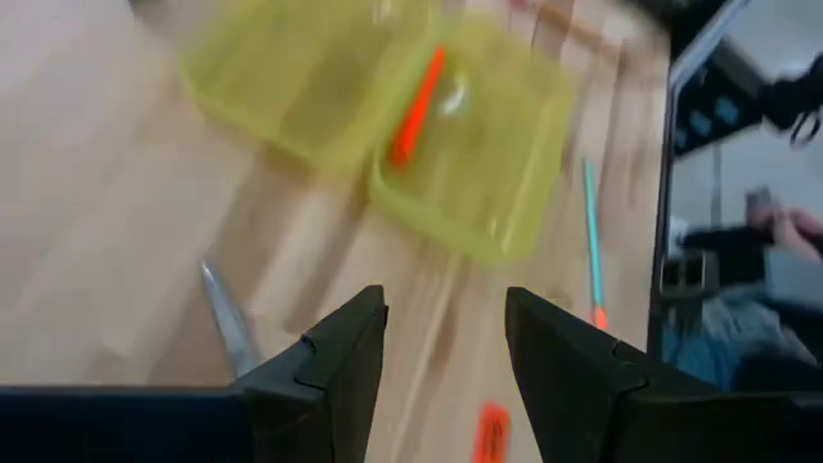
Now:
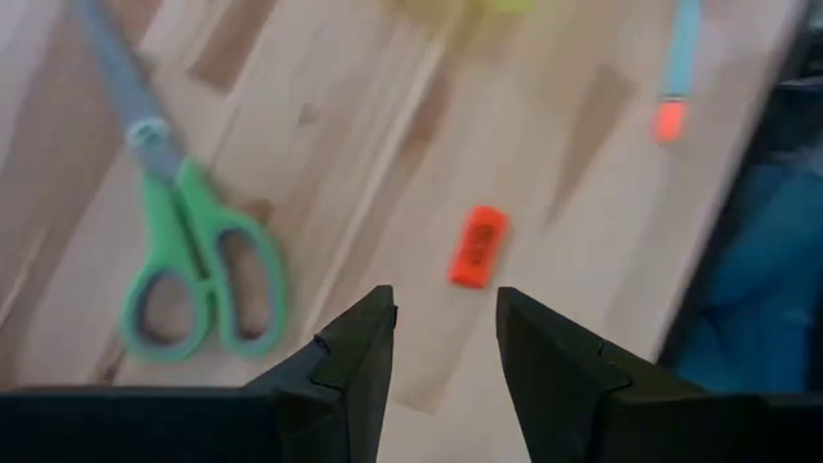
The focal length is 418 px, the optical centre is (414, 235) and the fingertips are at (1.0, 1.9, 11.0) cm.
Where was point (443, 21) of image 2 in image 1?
[447, 269]
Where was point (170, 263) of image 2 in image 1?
out of view
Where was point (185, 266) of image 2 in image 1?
out of view
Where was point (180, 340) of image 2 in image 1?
out of view
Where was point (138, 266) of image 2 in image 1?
out of view
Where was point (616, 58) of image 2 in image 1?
[558, 281]
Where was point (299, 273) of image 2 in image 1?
out of view
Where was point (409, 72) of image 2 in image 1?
[429, 307]
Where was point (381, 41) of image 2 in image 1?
[410, 287]
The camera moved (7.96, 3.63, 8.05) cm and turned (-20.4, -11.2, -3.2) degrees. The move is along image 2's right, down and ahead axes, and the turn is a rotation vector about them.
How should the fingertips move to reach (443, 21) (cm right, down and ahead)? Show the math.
Same point in image 1: (447, 269)
Lens distortion: small
With the camera's turn undone = (447, 269) rotated by (20.4, 11.2, 3.2) degrees = (537, 120)
Shift in y = 120 - 21 = 99 px
Pixels from centre = 120 - 235 = -115 px
Depth = (focal length · move down - pixels from centre · move ahead) / shift = (418 · 3.63 - (-115) · 8.05) / 99 = (1517.34 - (-925.75)) / 99 = 2443.09 / 99 = 24.7 cm
Right of the camera ≈ 1.7 cm
Down from the camera ≈ -12.8 cm
From the fingertips = (right, down, depth) - fingertips = (1.7, -12.8, 24.7) - (1.0, 1.9, 11.0) = (0.7, -14.7, 13.7) cm
Is that point where the fingertips would close? no
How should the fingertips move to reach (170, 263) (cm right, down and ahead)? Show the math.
Same point in image 1: out of view, so can't triangulate
Depth ≈ 21.1 cm
Right of the camera ≈ -12.5 cm
Down from the camera ≈ 1.4 cm
From the fingertips = (right, down, depth) - fingertips = (-12.5, 1.4, 21.1) - (1.0, 1.9, 11.0) = (-13.5, -0.5, 10.1) cm
Is that point where the fingertips would close? no
